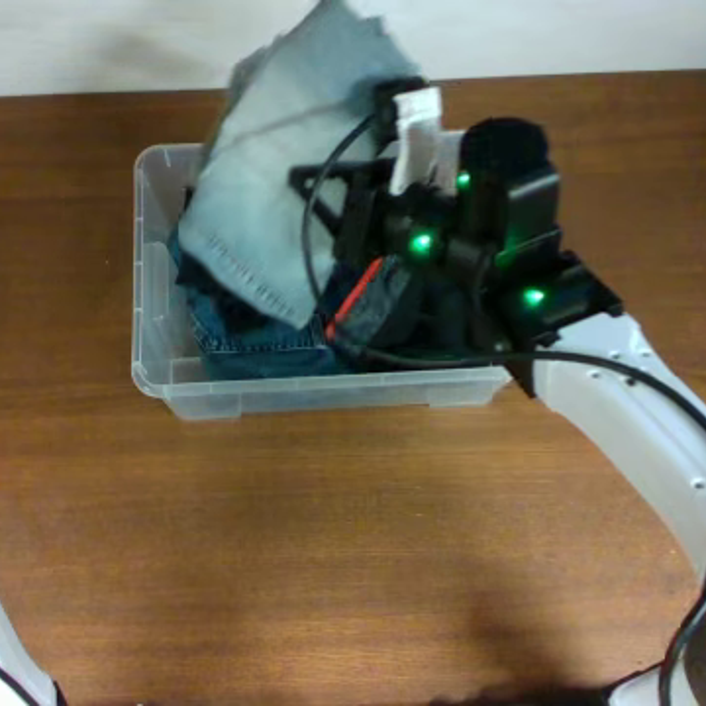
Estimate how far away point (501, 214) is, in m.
0.576
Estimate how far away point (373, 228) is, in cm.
65.8
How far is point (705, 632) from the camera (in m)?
0.457
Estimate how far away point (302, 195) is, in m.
0.721
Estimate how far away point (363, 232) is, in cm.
65.0
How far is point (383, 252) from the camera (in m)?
0.690
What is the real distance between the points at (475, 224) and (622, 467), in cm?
18.5
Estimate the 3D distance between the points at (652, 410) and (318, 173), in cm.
32.2
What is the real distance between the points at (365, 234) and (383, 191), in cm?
3.3
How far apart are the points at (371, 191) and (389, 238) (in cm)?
4.6
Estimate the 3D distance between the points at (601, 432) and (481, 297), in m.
0.124
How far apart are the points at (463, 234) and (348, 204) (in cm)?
10.2
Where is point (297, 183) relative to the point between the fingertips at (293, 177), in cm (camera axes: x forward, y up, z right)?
-0.6, -0.6, 0.3
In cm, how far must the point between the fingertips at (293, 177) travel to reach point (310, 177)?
2.3
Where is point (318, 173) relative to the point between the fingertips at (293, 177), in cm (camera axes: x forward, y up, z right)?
-2.5, -0.2, 2.0
